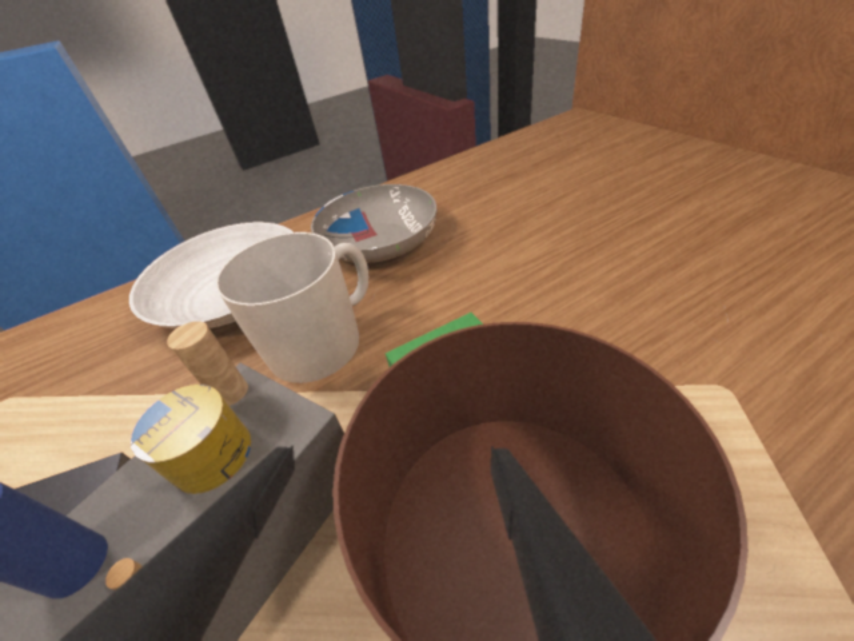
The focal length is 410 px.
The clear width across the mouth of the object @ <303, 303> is 8.9 centimetres.
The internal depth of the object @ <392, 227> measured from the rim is 3.5 centimetres.
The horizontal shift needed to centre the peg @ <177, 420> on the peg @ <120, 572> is 6.0 centimetres.
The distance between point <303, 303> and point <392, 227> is 24.0 centimetres.
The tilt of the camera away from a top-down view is 47°.
